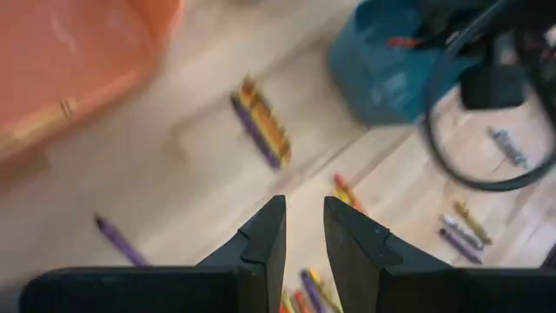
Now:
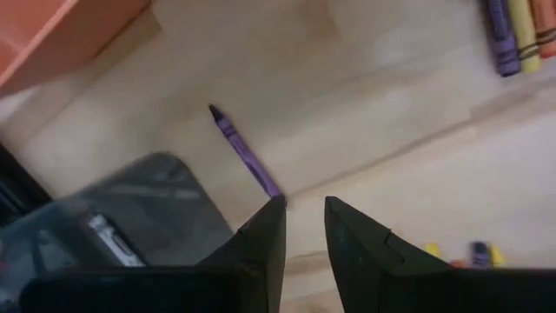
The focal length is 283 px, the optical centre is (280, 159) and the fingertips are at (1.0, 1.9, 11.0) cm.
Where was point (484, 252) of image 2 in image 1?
[308, 277]
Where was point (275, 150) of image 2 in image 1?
[153, 244]
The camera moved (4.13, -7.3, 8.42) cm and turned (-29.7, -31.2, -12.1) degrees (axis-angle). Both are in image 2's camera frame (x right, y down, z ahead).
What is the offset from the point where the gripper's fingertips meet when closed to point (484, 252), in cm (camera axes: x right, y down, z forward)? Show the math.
In image 1: (308, 277)
Lens distortion: small
Corrected for the turn = (308, 277) rotated by (29.7, 31.2, 12.1) degrees = (468, 151)
Disparity in y = 151 - 252 = -101 px
Pixels from centre = 151 - 159 = -8 px
Depth = (focal length · move down - pixels from centre · move ahead) / disparity = (283 · (-7.3) - (-8) · 8.42) / (-101) = (-2065.9 - (-67.36)) / (-101) = -1998.54 / (-101) = 19.8 cm
Right of the camera ≈ 14.5 cm
Down from the camera ≈ 6.6 cm
From the fingertips = (right, down, depth) - fingertips = (14.5, 6.6, 19.8) - (1.0, 1.9, 11.0) = (13.5, 4.7, 8.8) cm
If I closed now, would that point be between the fingertips? no
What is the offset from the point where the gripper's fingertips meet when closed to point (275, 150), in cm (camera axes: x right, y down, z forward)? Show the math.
In image 1: (153, 244)
Lens distortion: small
Corrected for the turn = (153, 244) rotated by (29.7, 31.2, 12.1) degrees = (319, 80)
Disparity in y = 80 - 150 = -70 px
Pixels from centre = 80 - 159 = -79 px
Depth = (focal length · move down - pixels from centre · move ahead) / disparity = (283 · (-7.3) - (-79) · 8.42) / (-70) = (-2065.9 - (-665.18)) / (-70) = -1400.72 / (-70) = 20.0 cm
Right of the camera = (x - centre x) · depth / focal length = (275 - 280) · 20.0 / 283 = -0.4 cm
Down from the camera = (y - centre y) · depth / focal length = (150 - 159) · 20.0 / 283 = -0.6 cm
From the fingertips = (right, down, depth) - fingertips = (-0.4, -0.6, 20.0) - (1.0, 1.9, 11.0) = (-1.4, -2.5, 9.0) cm
If I closed now, would that point be between the fingertips? no
